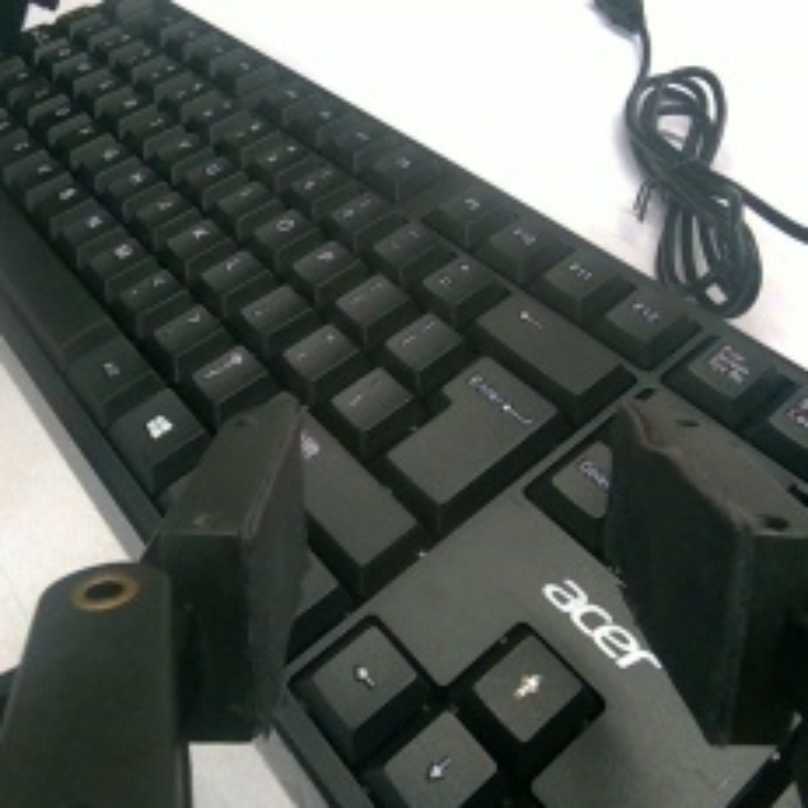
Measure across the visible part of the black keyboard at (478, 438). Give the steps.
True size ≈ 13.4 cm
Edge pixels: (281, 774), (592, 246)
Apparent size = √((592 − 281)² + (774 − 246)²) = 613 px
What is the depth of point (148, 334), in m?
0.19
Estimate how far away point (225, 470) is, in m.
0.09
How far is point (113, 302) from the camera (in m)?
0.20
